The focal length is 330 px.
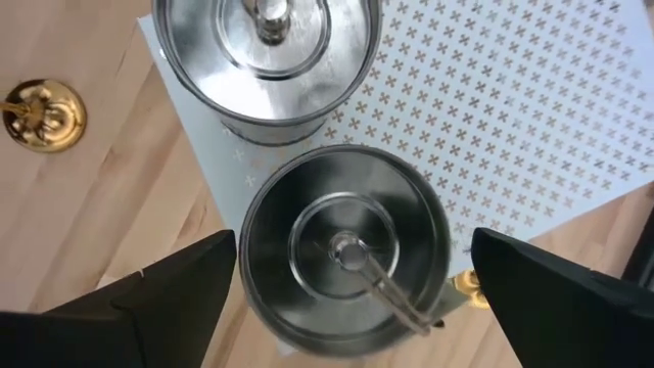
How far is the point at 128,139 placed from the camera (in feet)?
1.036

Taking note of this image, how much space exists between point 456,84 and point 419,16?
0.160 ft

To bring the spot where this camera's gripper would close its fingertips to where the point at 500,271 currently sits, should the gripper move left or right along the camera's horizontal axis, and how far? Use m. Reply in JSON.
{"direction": "right", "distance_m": 0.039}

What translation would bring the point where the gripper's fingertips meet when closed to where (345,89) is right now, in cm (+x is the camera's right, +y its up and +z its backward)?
(-0.2, 5.4, -1.3)

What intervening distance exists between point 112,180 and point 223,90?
26.1 centimetres

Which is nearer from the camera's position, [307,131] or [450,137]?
[307,131]

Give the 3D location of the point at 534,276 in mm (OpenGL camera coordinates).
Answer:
(51, -22, -79)

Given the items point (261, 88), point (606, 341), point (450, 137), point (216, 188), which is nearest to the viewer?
point (606, 341)

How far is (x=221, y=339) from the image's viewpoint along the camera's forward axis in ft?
1.094

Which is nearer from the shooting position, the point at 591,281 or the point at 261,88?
the point at 591,281

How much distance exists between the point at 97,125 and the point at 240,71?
0.269m

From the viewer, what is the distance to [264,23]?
4.29 inches

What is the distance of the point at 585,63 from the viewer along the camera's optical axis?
227 mm

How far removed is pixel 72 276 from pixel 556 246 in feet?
1.711

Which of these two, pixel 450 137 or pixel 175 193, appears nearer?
pixel 450 137

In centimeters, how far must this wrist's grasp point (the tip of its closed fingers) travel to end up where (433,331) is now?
31.2

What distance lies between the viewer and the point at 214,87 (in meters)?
0.116

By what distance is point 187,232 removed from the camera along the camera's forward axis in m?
0.325

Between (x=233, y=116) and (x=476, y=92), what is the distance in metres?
0.169

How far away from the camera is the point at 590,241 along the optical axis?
0.396 meters

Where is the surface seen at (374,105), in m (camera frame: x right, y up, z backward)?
(0.032, 0.050, -0.208)

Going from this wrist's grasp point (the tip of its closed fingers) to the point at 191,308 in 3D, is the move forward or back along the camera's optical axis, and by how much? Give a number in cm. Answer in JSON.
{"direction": "back", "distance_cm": 3.1}

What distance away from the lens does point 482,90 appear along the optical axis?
218 mm

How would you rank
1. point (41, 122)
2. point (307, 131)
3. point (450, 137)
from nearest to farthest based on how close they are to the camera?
point (307, 131)
point (450, 137)
point (41, 122)

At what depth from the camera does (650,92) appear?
23.5 cm

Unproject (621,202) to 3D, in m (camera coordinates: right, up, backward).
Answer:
(0.356, -0.020, -0.392)
